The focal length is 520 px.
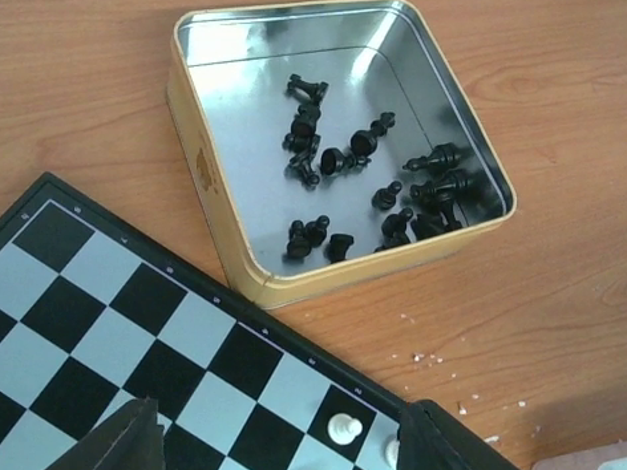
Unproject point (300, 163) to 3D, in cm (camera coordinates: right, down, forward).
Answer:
(-0.9, -4.8, 35.3)

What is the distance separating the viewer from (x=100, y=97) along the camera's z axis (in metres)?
0.34

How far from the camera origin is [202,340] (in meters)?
0.28

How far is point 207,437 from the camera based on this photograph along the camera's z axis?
10.33 inches

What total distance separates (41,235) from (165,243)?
7.0 centimetres

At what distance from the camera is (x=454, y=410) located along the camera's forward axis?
1.082 feet

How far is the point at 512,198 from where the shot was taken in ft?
1.11

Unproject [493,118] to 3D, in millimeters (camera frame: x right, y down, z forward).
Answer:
(148, -96, 443)

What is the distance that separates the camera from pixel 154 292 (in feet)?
0.93

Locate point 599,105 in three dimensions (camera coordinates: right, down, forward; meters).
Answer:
(0.259, -0.118, 0.491)

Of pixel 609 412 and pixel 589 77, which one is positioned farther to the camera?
pixel 589 77

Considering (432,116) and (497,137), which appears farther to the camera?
(497,137)

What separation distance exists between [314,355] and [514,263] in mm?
180

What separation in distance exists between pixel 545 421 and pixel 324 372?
0.524ft

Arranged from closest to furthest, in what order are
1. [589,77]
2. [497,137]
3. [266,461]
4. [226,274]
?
[266,461], [226,274], [497,137], [589,77]

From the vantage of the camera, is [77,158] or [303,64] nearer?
[77,158]

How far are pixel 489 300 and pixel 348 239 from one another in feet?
0.38

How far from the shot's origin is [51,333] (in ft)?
0.85

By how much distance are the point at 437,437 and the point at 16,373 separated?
0.786 feet

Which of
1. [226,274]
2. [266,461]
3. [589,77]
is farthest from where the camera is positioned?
[589,77]

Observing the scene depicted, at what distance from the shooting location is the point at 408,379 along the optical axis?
32.9cm

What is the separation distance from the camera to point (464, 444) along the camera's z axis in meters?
0.07

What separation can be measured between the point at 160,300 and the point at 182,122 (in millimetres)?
121
